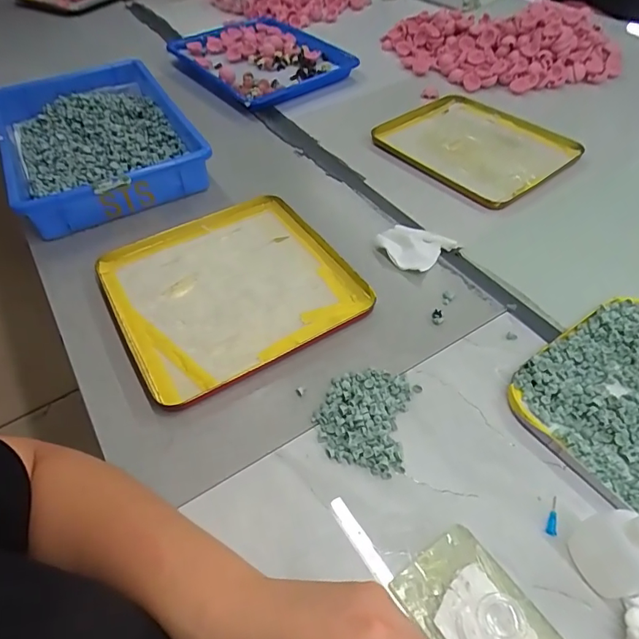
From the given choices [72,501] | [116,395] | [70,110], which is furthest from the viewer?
[70,110]

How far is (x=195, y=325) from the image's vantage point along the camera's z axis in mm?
489

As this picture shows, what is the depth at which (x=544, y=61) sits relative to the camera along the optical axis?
31.31 inches

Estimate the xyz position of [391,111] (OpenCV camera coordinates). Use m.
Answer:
(0.119, -0.342, 0.767)

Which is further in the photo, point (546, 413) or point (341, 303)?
point (341, 303)

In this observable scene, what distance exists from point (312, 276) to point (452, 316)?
0.156 metres

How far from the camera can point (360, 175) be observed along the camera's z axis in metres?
0.650

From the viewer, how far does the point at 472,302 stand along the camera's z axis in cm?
49.1

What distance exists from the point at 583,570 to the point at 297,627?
21.9 cm

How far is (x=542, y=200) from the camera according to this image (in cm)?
59.9

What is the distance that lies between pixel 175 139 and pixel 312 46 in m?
0.370

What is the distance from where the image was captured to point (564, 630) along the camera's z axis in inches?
11.79

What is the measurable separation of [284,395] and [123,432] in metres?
0.145

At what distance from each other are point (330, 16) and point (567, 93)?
1.882 ft

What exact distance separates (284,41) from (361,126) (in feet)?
1.023

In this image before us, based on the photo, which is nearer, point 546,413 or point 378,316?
point 546,413

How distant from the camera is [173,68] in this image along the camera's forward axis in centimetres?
108.4

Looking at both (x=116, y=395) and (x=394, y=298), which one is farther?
(x=394, y=298)

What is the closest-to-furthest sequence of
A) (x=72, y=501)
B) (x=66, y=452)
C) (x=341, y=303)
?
(x=72, y=501) < (x=66, y=452) < (x=341, y=303)

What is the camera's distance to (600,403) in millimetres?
388

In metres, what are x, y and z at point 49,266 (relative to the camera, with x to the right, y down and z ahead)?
(-0.343, -0.067, 0.592)

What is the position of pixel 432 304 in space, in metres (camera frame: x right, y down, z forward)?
(0.119, -0.016, 0.491)

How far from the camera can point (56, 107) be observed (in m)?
0.824
